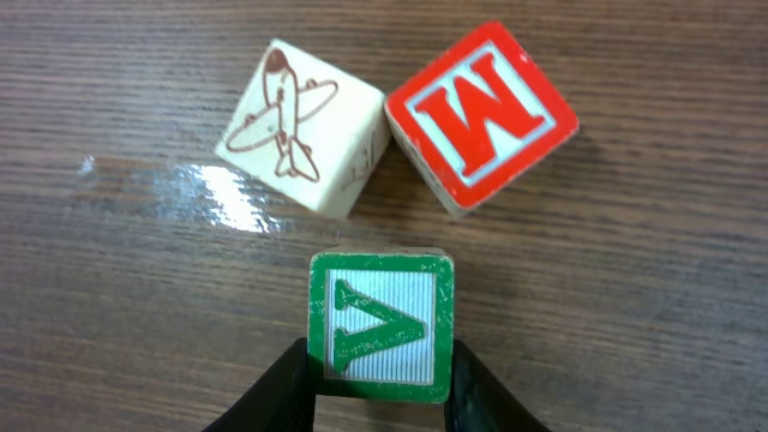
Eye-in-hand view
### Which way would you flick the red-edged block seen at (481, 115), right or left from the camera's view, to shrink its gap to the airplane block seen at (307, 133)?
left

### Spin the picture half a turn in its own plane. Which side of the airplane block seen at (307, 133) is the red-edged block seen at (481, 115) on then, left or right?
left

